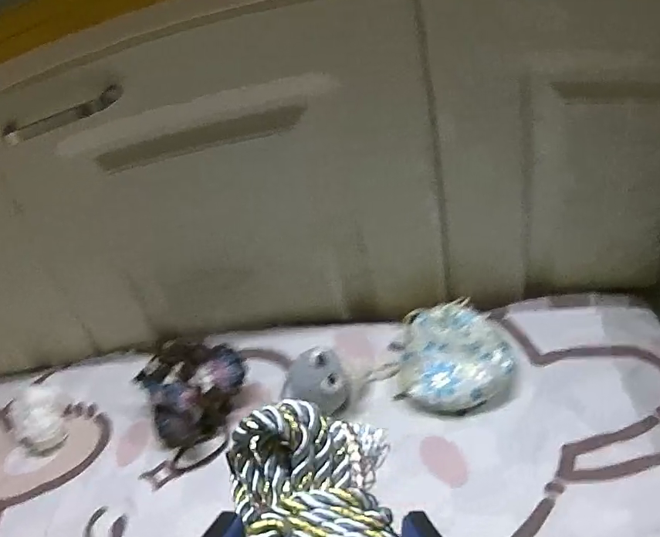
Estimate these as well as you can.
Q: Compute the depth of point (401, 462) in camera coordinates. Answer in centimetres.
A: 38.4
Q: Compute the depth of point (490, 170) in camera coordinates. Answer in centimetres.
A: 42.3
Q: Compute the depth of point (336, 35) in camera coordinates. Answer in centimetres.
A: 36.3
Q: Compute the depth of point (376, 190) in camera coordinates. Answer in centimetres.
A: 43.7
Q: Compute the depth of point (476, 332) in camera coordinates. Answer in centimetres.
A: 43.2
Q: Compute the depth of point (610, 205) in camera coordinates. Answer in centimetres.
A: 43.2
